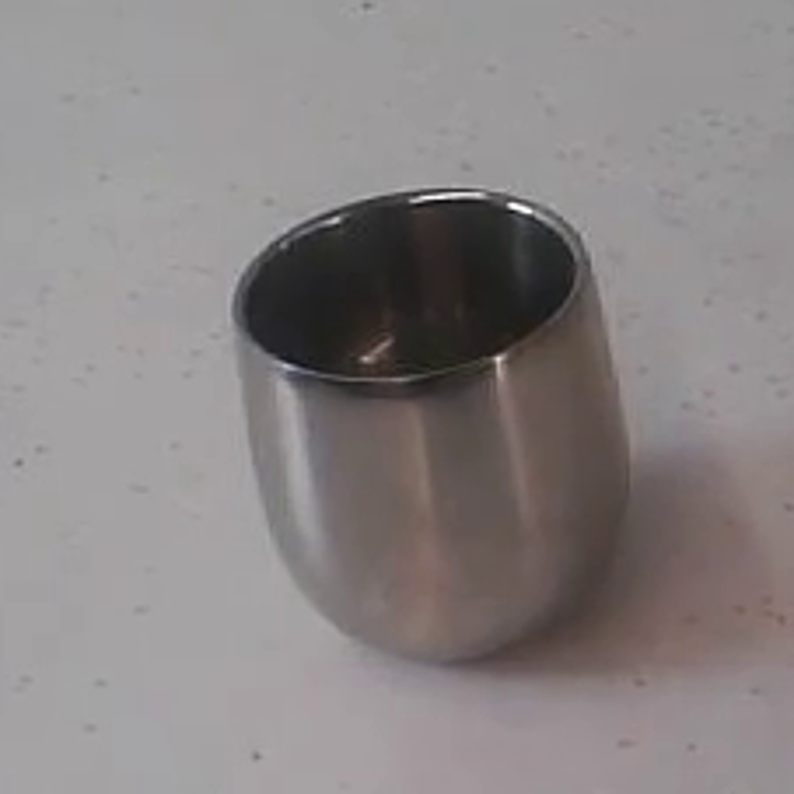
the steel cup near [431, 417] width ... 7 centimeters
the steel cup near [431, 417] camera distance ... 30 centimeters
